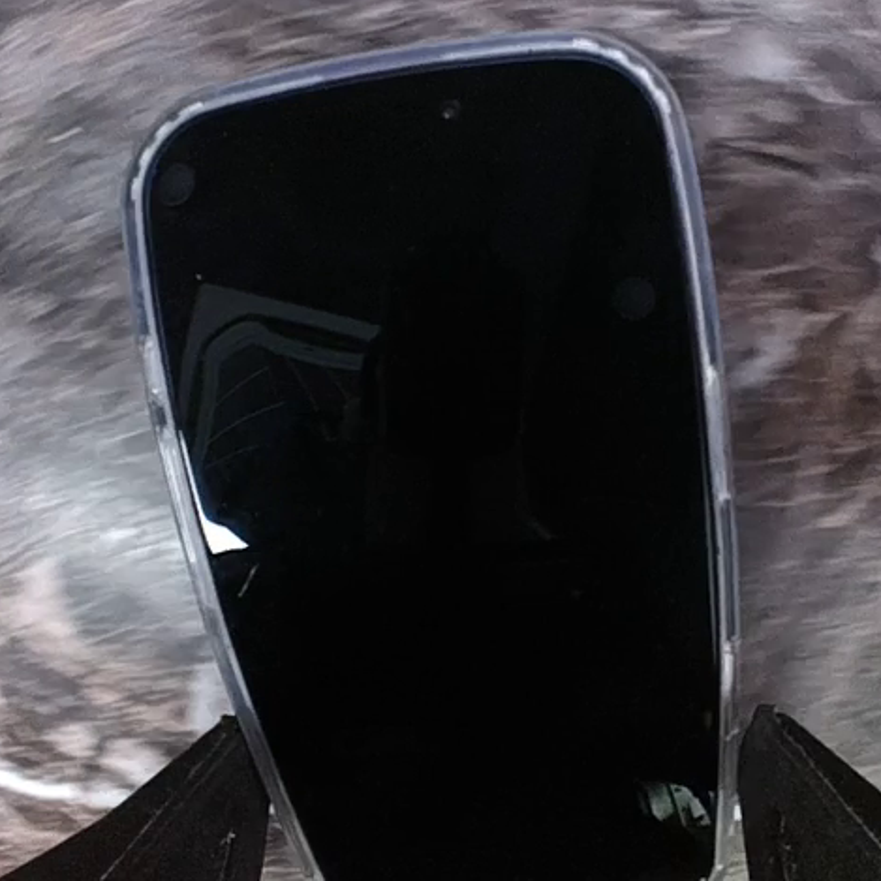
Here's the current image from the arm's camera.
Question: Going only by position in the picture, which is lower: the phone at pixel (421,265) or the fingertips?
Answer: The fingertips.

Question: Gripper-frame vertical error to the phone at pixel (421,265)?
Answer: Up by 7.1 centimetres.

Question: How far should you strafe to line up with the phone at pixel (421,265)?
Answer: Left by 1.1 centimetres.

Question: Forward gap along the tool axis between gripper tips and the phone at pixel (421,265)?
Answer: 2.2 centimetres.

